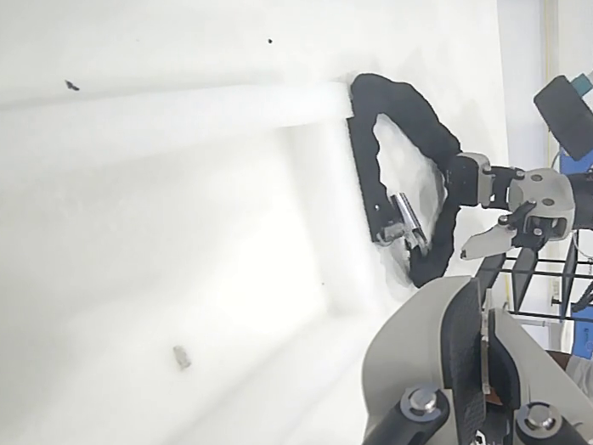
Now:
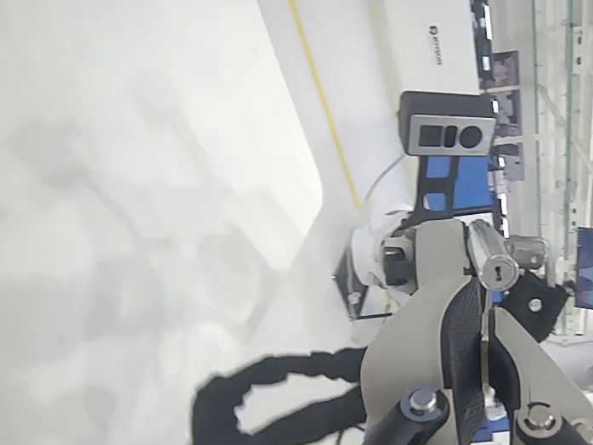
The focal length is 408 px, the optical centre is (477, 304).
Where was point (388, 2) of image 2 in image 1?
[562, 14]
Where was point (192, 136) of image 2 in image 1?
hidden
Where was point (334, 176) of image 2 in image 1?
hidden
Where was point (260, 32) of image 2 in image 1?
[491, 64]
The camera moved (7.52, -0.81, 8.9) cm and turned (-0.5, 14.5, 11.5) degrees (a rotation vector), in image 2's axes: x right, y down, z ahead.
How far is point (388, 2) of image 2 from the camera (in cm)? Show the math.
Match in image 1: (562, 14)
Lens distortion: too large to triangulate
Estimated depth ≈ 336.8 cm
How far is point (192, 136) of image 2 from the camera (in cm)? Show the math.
Match in image 1: hidden, so can't triangulate
Estimated depth ≈ 38.1 cm
